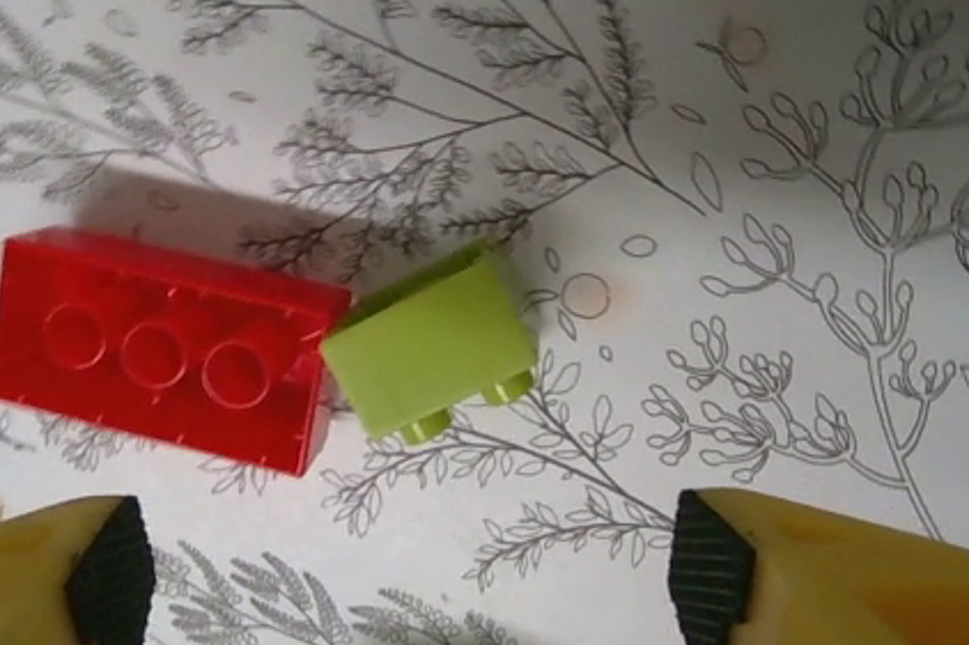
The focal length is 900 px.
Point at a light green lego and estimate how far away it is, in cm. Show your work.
Location: (437, 340)
Edge pixels: (345, 395), (516, 310)
Size in pixels = sqrt((516 - 345)^2 + (395 - 310)^2) = 191 px
Actual size ≈ 3.2 cm
Distance = focal length * actual size / size in pixels = 900 * 3.2 / 191 = 15.1 cm
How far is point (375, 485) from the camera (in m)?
0.18
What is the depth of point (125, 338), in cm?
16.5
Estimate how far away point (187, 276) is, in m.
0.16
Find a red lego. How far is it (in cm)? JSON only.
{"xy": [157, 343], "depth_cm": 16.4}
